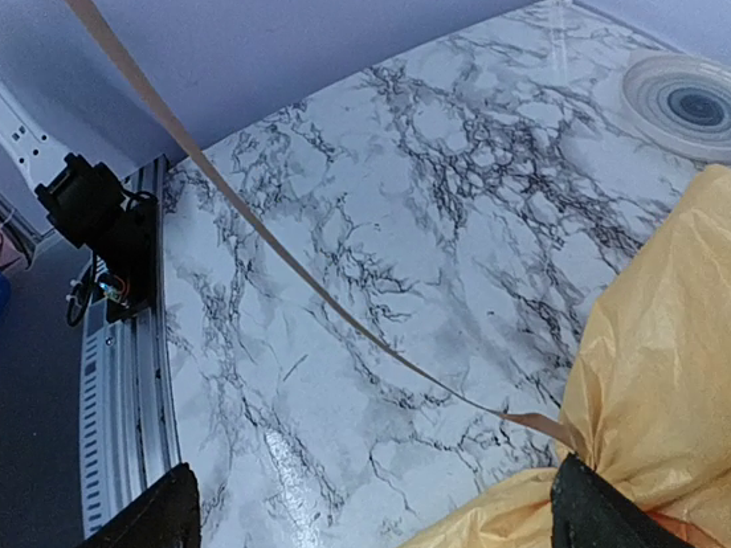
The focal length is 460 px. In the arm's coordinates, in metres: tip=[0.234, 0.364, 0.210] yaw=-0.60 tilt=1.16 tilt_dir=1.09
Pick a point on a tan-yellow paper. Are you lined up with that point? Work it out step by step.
Tan-yellow paper: pixel (701, 347)
Where the gripper would land if it went straight down: (454, 539)
Error right in the image ~ 0.138 m
Error up in the image ~ 0.062 m
Image right, in the arm's axes = (cos(yaw), sin(yaw)) = (cos(-0.60), sin(-0.60)) = (0.825, -0.565)
Image up, in the arm's axes = (-sin(yaw), cos(yaw)) = (0.565, 0.825)
Move = error right * image right + error up * image up = 0.138 * (0.825, -0.565) + 0.062 * (0.565, 0.825) = (0.149, -0.027) m
Goal = tip + move = (0.234, 0.364) + (0.149, -0.027) = (0.383, 0.337) m
Length of the move = sqrt(0.149**2 + (-0.027)**2) = 0.151 m
Lined up (within 0.02 m)? 0.151 >= 0.02, so no
